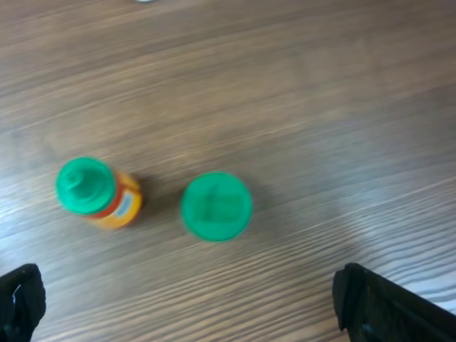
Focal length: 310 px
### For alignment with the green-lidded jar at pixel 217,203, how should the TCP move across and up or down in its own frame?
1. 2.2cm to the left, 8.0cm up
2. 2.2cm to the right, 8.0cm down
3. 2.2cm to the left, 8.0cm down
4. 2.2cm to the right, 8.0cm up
2

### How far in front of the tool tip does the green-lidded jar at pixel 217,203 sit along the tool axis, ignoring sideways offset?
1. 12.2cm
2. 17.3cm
2

